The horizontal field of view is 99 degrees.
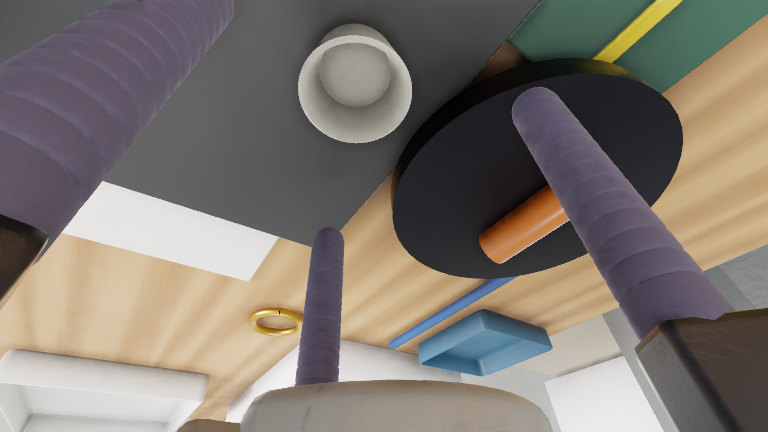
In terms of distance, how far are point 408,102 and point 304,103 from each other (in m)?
0.045

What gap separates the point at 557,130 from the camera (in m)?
0.102

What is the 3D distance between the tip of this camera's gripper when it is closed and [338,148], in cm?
6.2

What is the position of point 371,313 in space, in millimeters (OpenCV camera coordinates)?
(-15, 116, 391)

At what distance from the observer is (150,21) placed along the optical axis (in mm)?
61

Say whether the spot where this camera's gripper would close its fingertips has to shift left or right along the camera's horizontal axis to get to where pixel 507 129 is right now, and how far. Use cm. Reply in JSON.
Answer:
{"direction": "right", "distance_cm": 7.3}

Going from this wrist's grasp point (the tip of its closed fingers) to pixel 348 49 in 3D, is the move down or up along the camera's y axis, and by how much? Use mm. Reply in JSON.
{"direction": "up", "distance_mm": 39}

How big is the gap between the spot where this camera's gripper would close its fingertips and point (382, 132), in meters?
0.020

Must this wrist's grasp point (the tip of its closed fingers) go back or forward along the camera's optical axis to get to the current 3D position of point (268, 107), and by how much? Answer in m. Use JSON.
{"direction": "forward", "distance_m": 0.037}

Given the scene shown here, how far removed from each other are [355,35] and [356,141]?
0.047 metres

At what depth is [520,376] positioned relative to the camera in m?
2.577

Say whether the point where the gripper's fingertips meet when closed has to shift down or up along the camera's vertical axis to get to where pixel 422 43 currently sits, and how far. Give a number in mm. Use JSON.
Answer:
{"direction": "up", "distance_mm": 46}

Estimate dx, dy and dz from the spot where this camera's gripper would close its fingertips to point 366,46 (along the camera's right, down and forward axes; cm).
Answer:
(0.1, -4.0, 0.9)

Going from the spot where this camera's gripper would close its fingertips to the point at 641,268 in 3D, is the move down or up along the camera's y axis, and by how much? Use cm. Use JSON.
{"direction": "down", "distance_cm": 4.6}

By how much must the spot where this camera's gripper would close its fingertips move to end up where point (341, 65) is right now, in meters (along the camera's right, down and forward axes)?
(-0.011, -0.034, 0.014)

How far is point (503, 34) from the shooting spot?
0.504 feet

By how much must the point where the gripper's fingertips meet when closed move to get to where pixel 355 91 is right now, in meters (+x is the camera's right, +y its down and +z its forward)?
(-0.006, -0.026, 0.024)

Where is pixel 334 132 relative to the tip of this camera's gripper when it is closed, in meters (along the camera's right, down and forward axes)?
(-0.015, -0.004, 0.017)

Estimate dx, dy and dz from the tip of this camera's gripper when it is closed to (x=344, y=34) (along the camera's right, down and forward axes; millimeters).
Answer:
(-7, -34, -12)
